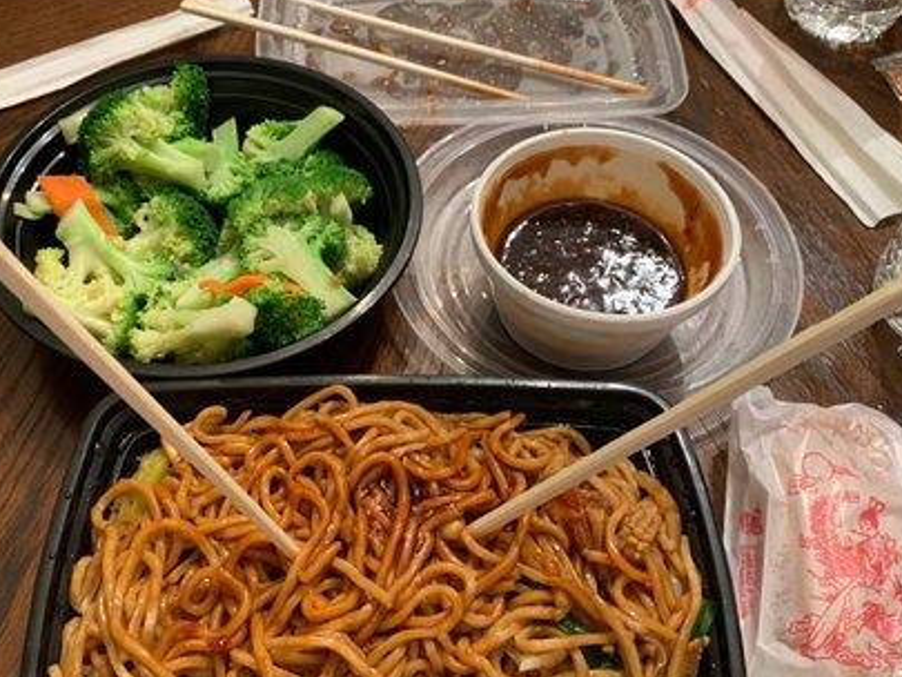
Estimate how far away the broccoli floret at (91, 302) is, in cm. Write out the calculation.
Edge pixels: (38, 251), (128, 335)
True size ≈ 5.4 cm
Size in pixels = √((128 - 38)² + (335 - 251)²) = 123 px
Focal length ≈ 920 px
Depth = focal length · true size / size in pixels = 920 · 5.4 / 123 = 40.4 cm
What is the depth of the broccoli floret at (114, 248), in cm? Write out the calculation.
Edge pixels: (63, 214), (162, 283)
True size ≈ 5.5 cm
Size in pixels = √((162 - 63)² + (283 - 214)²) = 121 px
Depth = focal length · true size / size in pixels = 920 · 5.5 / 121 = 41.8 cm
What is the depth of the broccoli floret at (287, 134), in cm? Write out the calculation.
Edge pixels: (242, 145), (343, 120)
True size ≈ 5.2 cm
Size in pixels = √((343 - 242)² + (145 - 120)²) = 104 px
Depth = focal length · true size / size in pixels = 920 · 5.2 / 104 = 46.0 cm
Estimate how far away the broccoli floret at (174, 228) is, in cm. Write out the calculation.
Edge pixels: (134, 212), (216, 244)
True size ≈ 4.2 cm
Size in pixels = √((216 - 134)² + (244 - 212)²) = 88 px
Depth = focal length · true size / size in pixels = 920 · 4.2 / 88 = 43.9 cm
